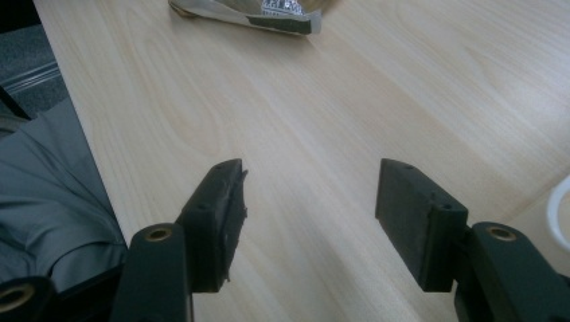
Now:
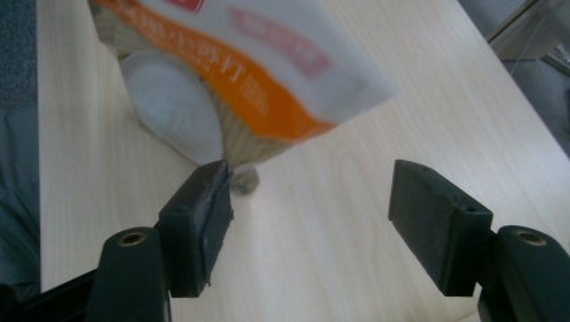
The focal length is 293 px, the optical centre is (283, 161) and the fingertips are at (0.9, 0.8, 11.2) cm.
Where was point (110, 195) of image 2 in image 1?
[157, 114]
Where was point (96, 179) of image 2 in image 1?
[136, 104]
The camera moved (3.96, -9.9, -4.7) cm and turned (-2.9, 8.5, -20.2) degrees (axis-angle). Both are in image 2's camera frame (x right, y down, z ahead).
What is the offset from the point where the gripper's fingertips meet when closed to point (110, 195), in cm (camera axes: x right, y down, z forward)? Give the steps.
Match in image 1: (157, 114)
Lens distortion: small
Corrected for the turn = (157, 114) rotated by (2.9, -8.5, 20.2) degrees = (130, 42)
Parallax in y = 42 - 195 = -153 px
Pixels from centre = 42 - 161 = -119 px
Depth = (focal length · move down - pixels from centre · move ahead) / parallax = (293 · (-9.9) - (-119) · (-4.7)) / (-153) = (-2900.7 - 559.3) / (-153) = -3460 / (-153) = 22.6 cm
Right of the camera ≈ -13.5 cm
Down from the camera ≈ 2.6 cm
From the fingertips = (right, down, depth) - fingertips = (-13.5, 2.6, 22.6) - (0.9, 0.8, 11.2) = (-14.4, 1.8, 11.4) cm
Between the fingers? no
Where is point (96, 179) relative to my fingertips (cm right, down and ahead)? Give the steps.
Match in image 1: (136, 104)
Lens distortion: small
Corrected for the turn = (136, 104) rotated by (2.9, -8.5, 20.2) degrees = (110, 23)
Parallax in y = 23 - 179 = -156 px
Pixels from centre = 23 - 161 = -138 px
Depth = (focal length · move down - pixels from centre · move ahead) / parallax = (293 · (-9.9) - (-138) · (-4.7)) / (-156) = (-2900.7 - 648.6) / (-156) = -3549.3 / (-156) = 22.8 cm
Right of the camera ≈ -14.8 cm
Down from the camera ≈ 1.4 cm
From the fingertips = (right, down, depth) - fingertips = (-14.8, 1.4, 22.8) - (0.9, 0.8, 11.2) = (-15.7, 0.6, 11.6) cm
Between the fingers? no
